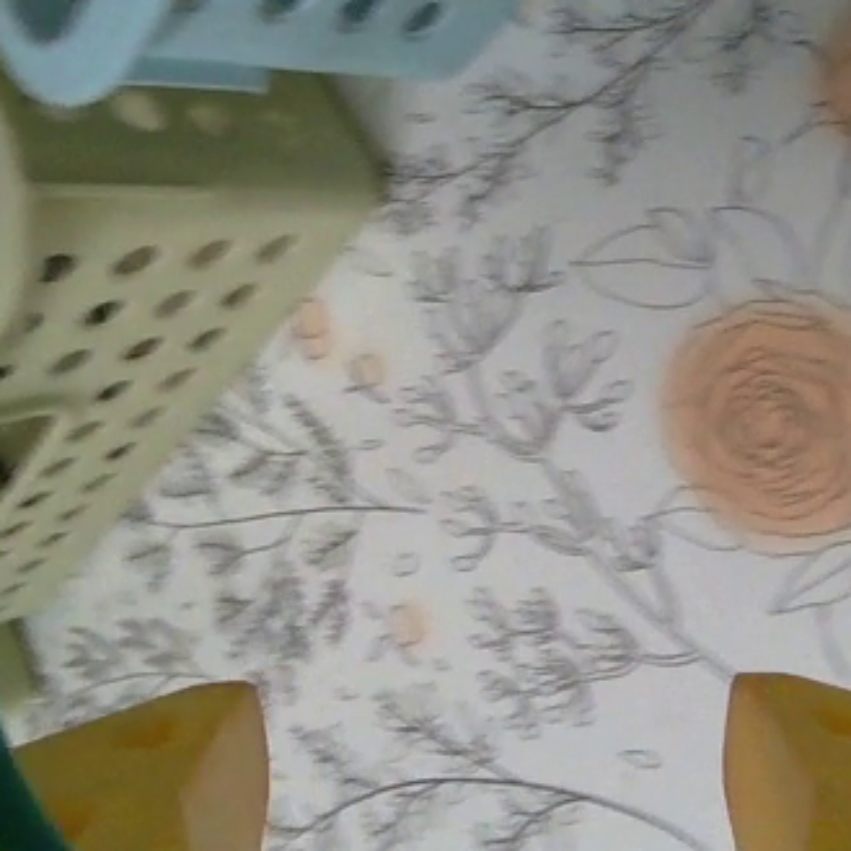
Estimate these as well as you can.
how far do the fingers have to go forward to get to the pale yellow basket at pixel (159, 226)
A. 8.6 centimeters
B. 14.1 centimeters
C. 5.3 centimeters
A

In the image from the wrist camera, what shift lines the gripper up on the wallpaper at pixel (821, 311)?
A. left 5.0 centimeters, then up 1.1 centimeters
B. right 5.0 centimeters, then up 1.1 centimeters
B

What forward advance puts the fingertips level with the wallpaper at pixel (821, 311)?
A. 3.4 centimeters
B. 7.2 centimeters
B

Distance and direction, both horizontal and vertical, from the gripper's aim to the pale yellow basket at pixel (159, 226)?
A. right 5.3 centimeters, then down 2.0 centimeters
B. right 5.3 centimeters, then up 2.0 centimeters
C. left 5.3 centimeters, then down 2.0 centimeters
D. left 5.3 centimeters, then up 2.0 centimeters
D

